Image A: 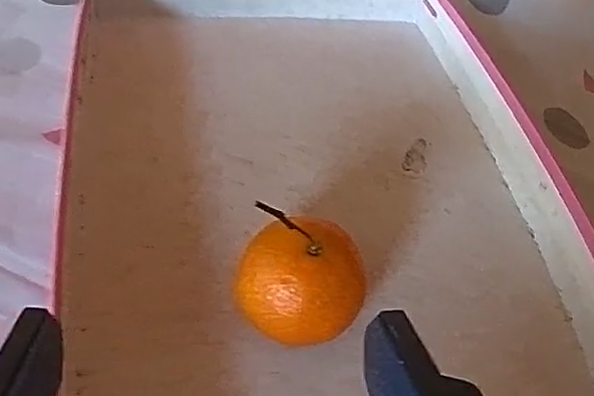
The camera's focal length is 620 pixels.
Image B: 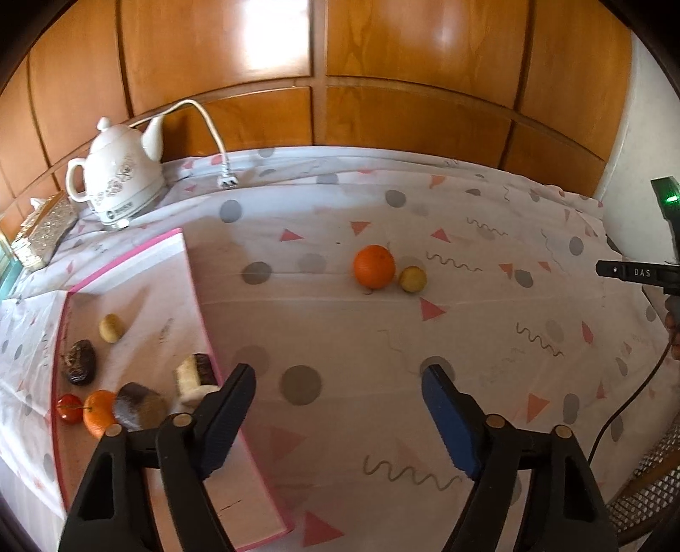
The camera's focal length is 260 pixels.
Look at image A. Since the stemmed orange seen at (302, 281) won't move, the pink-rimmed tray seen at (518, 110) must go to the left in the image to meet it.
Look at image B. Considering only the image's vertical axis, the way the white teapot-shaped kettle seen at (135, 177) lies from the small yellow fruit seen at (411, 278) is up.
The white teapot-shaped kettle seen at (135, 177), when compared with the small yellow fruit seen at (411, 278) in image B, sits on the left.
